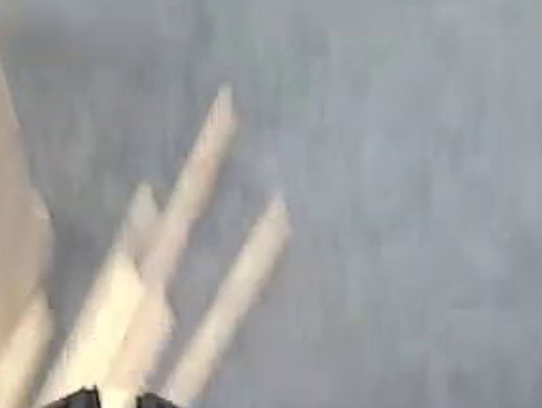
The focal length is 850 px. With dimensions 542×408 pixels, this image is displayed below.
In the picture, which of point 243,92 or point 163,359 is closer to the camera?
point 163,359

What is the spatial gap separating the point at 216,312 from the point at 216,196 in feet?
0.15

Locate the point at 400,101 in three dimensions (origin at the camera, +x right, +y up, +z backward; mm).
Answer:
(49, 38, -336)

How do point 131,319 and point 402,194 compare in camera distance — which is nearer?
point 131,319

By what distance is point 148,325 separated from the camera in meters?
0.27

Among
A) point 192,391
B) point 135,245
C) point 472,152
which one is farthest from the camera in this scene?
point 472,152

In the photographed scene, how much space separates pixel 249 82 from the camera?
1.104ft

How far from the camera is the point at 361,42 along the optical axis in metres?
0.35

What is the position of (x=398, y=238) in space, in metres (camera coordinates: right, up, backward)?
(0.044, -0.012, -0.303)

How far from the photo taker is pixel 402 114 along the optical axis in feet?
1.09

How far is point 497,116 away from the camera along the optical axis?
0.34m

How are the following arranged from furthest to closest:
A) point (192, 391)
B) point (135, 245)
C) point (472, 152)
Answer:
point (472, 152) → point (135, 245) → point (192, 391)

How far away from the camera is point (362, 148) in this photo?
0.32 m

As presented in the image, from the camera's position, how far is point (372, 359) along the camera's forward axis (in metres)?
0.28

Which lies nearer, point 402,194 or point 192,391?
point 192,391

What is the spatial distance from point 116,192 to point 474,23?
0.16 meters

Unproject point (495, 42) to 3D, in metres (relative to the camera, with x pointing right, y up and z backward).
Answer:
(0.087, 0.062, -0.355)

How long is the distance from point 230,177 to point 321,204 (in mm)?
34

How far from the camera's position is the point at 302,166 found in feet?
1.04

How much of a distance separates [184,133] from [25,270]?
8.6cm

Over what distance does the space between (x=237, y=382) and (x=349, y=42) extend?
15.1 centimetres

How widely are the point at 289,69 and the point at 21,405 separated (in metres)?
0.17

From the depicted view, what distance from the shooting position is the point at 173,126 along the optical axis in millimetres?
322
